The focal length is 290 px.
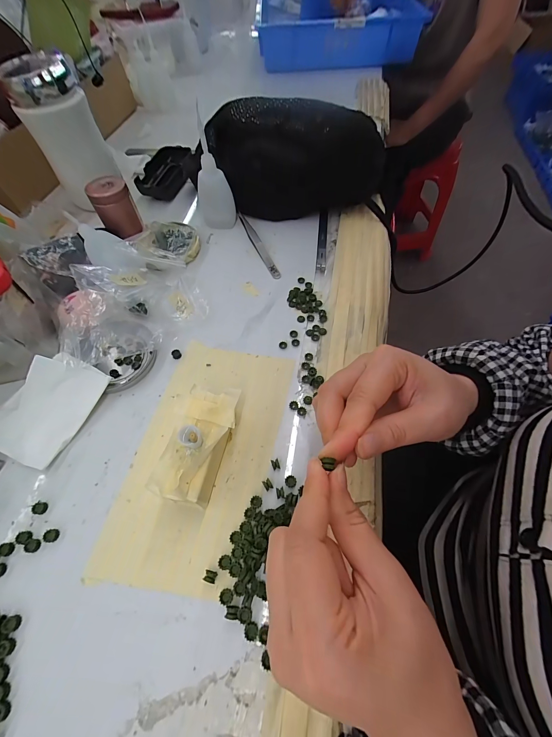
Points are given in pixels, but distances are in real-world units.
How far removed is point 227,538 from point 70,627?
110 mm

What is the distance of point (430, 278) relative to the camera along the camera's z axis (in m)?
1.471

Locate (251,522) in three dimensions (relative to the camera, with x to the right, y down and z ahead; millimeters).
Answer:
(-18, 111, 210)

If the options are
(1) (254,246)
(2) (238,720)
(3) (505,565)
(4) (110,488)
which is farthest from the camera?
(1) (254,246)

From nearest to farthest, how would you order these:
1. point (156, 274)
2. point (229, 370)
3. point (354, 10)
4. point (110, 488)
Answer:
point (110, 488)
point (229, 370)
point (156, 274)
point (354, 10)

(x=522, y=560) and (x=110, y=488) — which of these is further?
(x=110, y=488)

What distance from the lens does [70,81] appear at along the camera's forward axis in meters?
0.325

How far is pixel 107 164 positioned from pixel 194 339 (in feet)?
0.990

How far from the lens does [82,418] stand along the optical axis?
0.254 metres

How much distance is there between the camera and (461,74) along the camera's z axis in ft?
2.360

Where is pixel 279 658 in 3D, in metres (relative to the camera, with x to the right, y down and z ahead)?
(0.002, 0.118, 0.118)

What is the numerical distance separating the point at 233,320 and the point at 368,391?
178 mm

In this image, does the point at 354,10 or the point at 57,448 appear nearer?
the point at 57,448

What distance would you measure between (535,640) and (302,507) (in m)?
0.155

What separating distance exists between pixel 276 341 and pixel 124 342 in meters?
0.155

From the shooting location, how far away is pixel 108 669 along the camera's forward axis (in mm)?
177

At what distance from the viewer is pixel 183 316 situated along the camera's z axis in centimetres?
31.0

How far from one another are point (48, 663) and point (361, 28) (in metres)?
1.028

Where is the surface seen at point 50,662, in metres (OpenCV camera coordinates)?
(-0.139, 0.181, 0.180)

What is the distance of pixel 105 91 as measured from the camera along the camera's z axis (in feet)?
1.813

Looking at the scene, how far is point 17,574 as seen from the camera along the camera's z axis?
20.1 centimetres

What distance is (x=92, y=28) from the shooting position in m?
0.482

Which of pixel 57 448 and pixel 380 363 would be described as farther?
pixel 57 448
